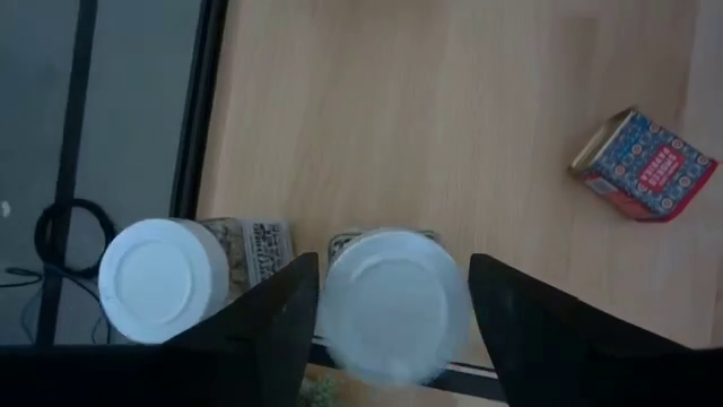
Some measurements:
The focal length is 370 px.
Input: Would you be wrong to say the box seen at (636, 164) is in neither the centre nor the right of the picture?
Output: yes
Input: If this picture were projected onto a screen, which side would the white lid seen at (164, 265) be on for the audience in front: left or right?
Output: left
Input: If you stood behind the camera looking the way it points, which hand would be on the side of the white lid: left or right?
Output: left
